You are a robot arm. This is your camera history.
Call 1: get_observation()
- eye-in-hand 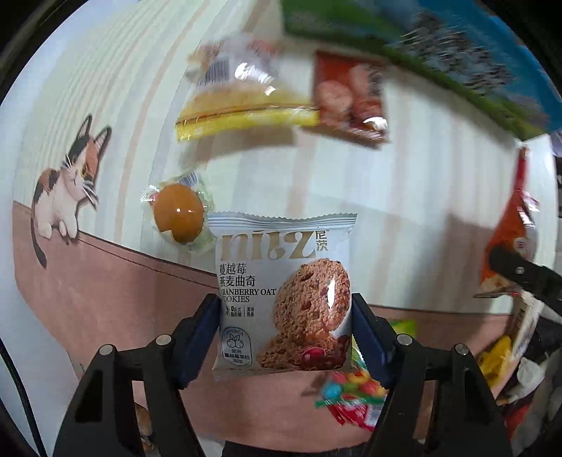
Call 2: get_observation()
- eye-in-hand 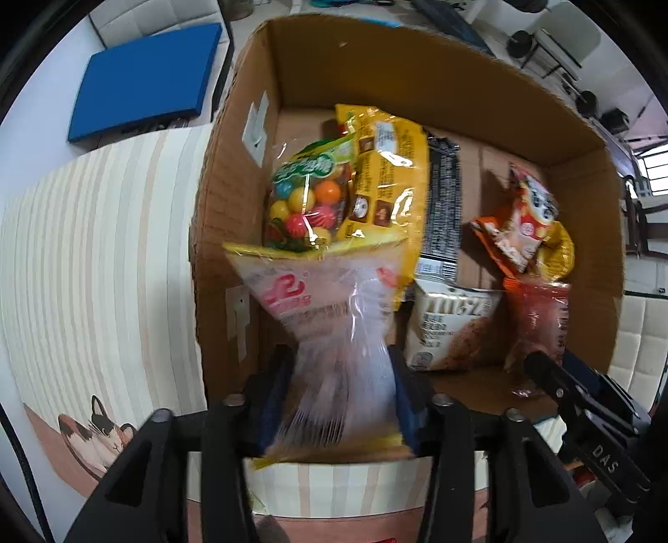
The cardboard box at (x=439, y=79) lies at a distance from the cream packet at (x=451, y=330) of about 176 mm.
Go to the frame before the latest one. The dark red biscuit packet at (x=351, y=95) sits 119 mm from the camera.
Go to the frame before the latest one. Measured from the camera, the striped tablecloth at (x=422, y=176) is 126 mm away.
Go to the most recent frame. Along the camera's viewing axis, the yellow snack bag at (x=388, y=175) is 147 mm out.
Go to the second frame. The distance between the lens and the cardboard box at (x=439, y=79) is 123 mm.
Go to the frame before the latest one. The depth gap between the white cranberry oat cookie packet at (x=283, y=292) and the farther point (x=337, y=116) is 29 mm.
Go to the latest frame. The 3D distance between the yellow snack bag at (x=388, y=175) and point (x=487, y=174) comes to 120 mm.
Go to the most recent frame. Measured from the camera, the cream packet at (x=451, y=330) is 163 mm away.
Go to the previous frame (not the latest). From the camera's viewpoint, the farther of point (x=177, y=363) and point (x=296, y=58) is point (x=296, y=58).
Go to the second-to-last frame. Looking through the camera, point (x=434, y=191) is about 127 mm away.
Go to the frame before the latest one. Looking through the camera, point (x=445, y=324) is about 137 mm away.
